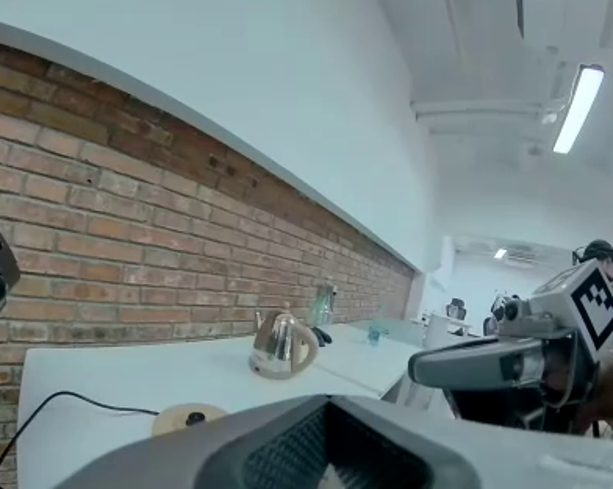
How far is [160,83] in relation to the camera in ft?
1.65

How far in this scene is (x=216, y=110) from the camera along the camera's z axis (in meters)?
0.64

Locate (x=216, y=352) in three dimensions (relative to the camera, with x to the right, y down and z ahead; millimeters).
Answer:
(-313, 360, 732)

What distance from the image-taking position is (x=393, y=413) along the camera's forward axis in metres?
0.07

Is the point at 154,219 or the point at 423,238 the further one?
the point at 423,238

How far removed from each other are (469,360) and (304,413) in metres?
0.14

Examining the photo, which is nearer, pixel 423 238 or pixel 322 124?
pixel 322 124

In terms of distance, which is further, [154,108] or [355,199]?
[355,199]

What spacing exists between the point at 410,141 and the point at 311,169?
1.61 m

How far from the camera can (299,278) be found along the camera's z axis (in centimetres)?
122.7

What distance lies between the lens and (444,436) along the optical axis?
0.05 metres

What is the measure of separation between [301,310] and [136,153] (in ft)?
3.34

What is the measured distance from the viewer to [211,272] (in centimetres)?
83.2

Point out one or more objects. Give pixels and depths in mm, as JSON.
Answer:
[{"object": "kettle", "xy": [282, 341], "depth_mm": 660}]

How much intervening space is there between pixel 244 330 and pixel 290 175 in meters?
0.67

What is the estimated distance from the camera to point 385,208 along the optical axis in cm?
171.8

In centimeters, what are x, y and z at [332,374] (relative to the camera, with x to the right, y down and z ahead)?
(8.4, 44.3, 72.7)

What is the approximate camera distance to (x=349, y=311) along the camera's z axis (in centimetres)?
174.7
